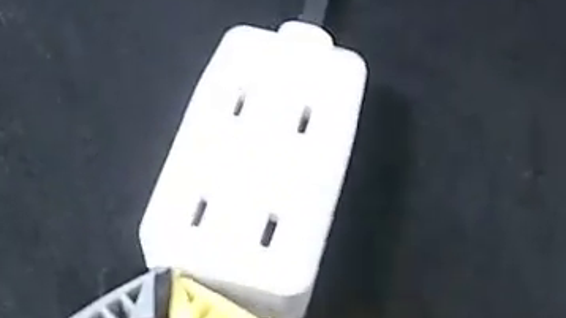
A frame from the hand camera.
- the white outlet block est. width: 3 cm.
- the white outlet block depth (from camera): 13 cm.
